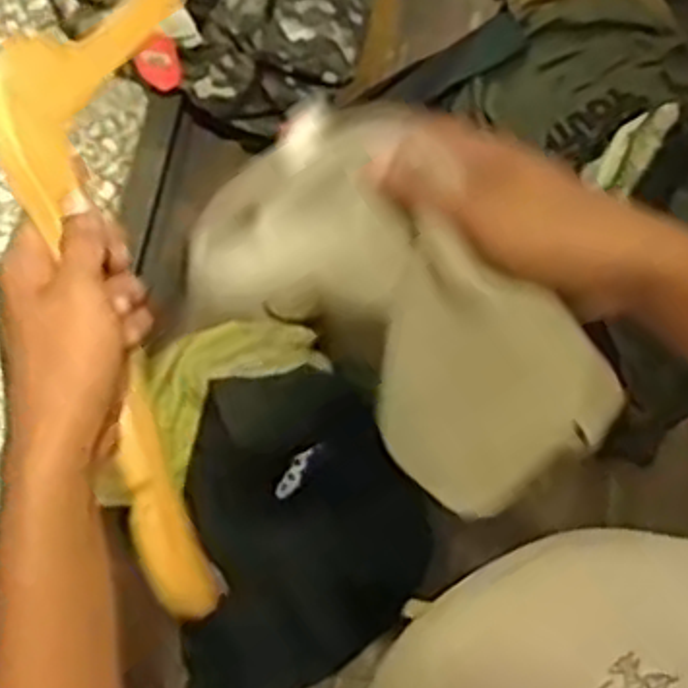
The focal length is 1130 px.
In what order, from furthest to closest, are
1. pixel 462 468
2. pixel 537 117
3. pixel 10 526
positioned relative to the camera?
pixel 537 117, pixel 462 468, pixel 10 526

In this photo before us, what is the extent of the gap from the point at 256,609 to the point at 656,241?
1.06 m

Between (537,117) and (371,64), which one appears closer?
(537,117)

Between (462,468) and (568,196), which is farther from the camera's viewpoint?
(462,468)

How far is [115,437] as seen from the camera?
548mm

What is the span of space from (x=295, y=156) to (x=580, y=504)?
1137 mm

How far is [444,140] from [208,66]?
42.01 inches

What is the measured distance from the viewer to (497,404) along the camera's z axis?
1.749 ft

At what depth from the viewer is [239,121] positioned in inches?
62.83

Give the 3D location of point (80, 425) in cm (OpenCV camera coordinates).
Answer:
(-11.5, 3.5, 50.4)

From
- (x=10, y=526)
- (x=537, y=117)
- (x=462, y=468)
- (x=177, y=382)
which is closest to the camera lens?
(x=10, y=526)

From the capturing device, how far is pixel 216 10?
1478mm

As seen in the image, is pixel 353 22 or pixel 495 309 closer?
pixel 495 309

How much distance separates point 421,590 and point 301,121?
106.5 centimetres

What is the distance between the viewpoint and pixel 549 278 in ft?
1.69

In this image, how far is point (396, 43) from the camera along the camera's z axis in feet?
5.72

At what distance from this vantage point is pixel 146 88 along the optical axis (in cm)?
164.7

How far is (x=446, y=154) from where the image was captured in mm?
527

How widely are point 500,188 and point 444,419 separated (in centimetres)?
11.7

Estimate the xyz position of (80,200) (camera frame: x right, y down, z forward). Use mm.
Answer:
(-129, -71, 561)

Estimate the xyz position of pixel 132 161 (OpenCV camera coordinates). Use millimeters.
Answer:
(-303, -262, 1634)

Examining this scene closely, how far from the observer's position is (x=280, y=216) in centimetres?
55.7

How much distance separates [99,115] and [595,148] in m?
0.73
